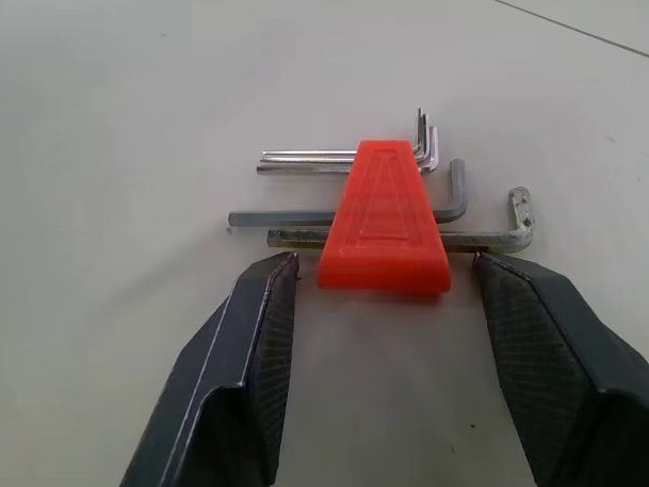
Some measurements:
Of the point at (268, 352) and the hex key holder @ (384, 217), the one sitting further away is the hex key holder @ (384, 217).
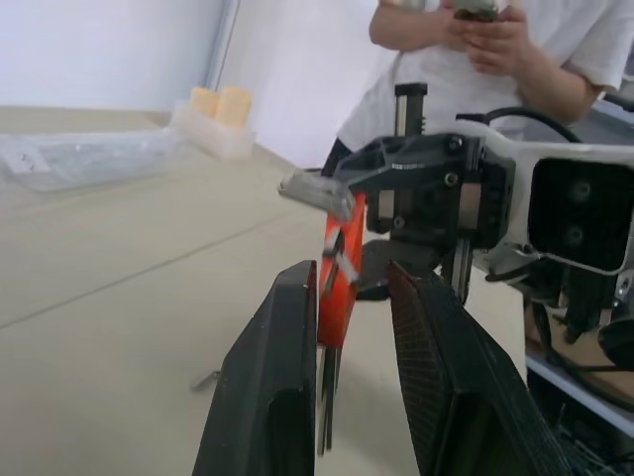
Of the point at (227, 52) and the orange-red block @ (339, 278), the one sitting further away is the point at (227, 52).
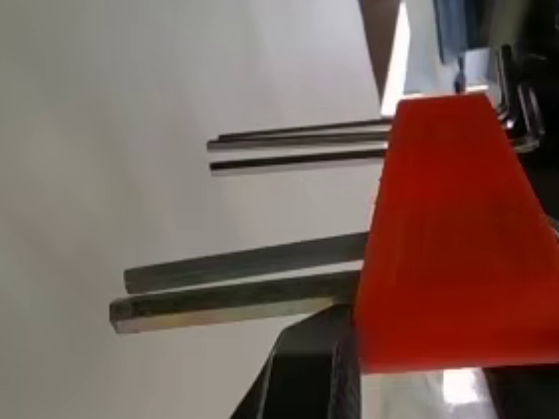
Of the point at (504, 318) and the point at (396, 138), the one sitting further away is the point at (396, 138).
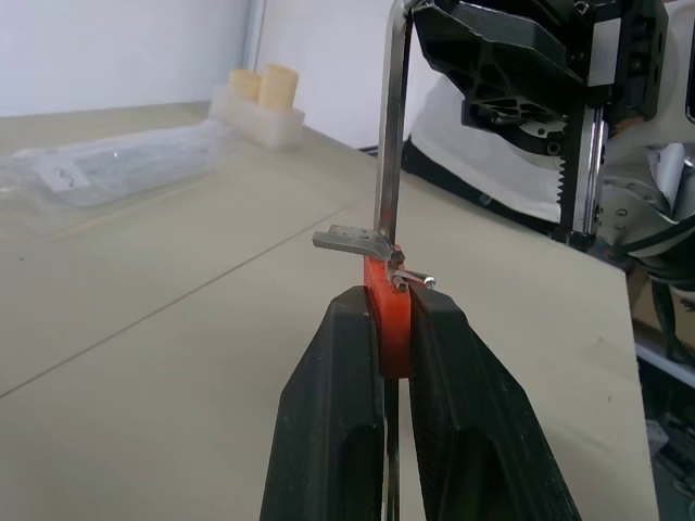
Of the point at (160, 182) and the point at (49, 174), the one sitting further away is the point at (160, 182).
